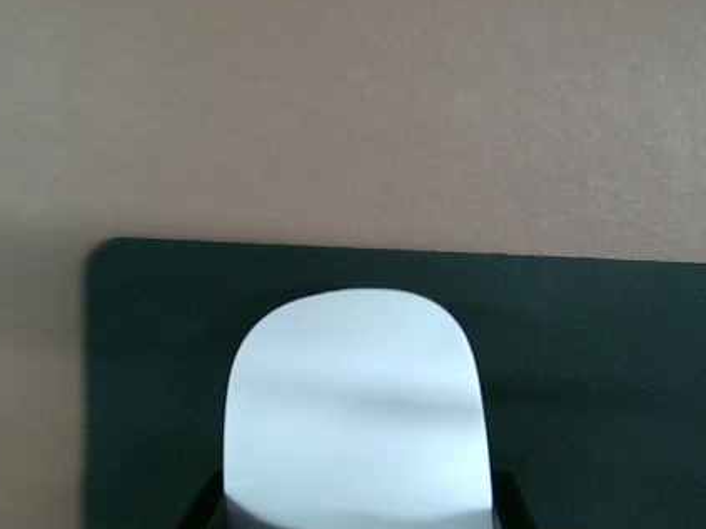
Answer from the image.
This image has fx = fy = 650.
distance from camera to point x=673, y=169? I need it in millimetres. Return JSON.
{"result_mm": 169}
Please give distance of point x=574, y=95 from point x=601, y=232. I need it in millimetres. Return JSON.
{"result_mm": 38}
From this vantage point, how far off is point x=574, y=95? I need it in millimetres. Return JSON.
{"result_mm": 169}
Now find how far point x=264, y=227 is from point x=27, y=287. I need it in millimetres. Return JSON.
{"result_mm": 70}
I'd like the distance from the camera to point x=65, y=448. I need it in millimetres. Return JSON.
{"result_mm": 194}
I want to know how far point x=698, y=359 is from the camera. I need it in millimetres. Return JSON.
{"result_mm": 173}
